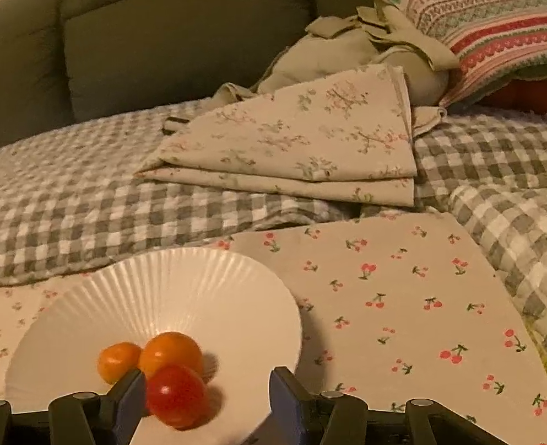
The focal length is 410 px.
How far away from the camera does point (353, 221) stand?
0.371 m

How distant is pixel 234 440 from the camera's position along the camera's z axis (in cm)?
18.7

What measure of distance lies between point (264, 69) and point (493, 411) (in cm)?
74.8

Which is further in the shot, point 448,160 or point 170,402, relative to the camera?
point 448,160

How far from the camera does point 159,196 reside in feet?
1.416

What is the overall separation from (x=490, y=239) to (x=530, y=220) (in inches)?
1.50

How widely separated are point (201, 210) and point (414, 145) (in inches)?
9.58

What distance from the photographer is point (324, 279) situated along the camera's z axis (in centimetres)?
33.5

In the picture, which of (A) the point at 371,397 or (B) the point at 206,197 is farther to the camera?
(B) the point at 206,197

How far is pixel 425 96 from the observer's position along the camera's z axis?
0.492 meters

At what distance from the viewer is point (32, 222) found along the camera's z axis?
42.7cm

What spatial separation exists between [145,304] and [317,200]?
0.624 ft

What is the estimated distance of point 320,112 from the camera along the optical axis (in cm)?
51.8

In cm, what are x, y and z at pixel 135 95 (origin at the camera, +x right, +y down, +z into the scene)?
(-29.2, -28.6, 84.1)

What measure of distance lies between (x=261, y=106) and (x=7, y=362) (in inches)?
17.79

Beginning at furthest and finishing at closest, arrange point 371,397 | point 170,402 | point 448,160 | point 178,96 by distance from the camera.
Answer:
1. point 178,96
2. point 448,160
3. point 371,397
4. point 170,402

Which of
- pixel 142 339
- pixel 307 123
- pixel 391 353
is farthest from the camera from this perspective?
pixel 307 123

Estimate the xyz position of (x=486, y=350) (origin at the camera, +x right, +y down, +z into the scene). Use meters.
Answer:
(0.140, 0.075, 0.230)

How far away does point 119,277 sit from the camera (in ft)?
1.095

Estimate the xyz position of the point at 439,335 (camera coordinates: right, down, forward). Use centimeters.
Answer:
(11.4, 7.1, 25.3)

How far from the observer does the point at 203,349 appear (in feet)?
0.944

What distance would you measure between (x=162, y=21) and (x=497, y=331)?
853 mm

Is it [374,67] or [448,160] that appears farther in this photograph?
[374,67]
